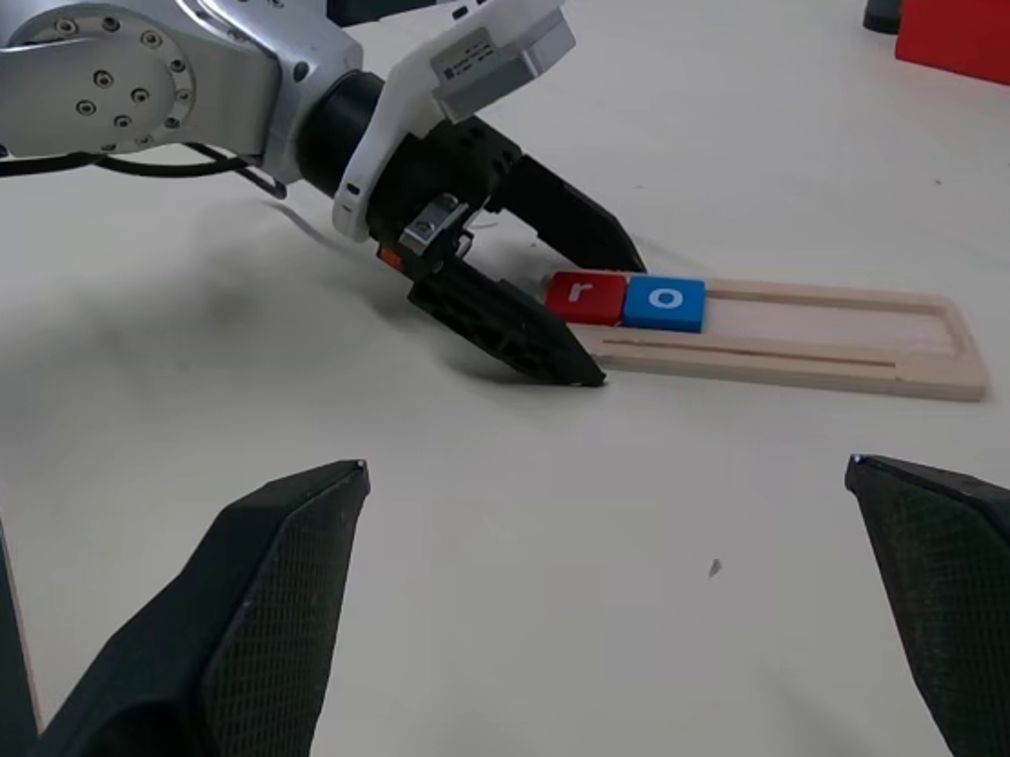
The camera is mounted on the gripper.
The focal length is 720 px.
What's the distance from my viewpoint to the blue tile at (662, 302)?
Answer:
~0.277 m
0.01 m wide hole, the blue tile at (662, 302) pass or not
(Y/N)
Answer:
N
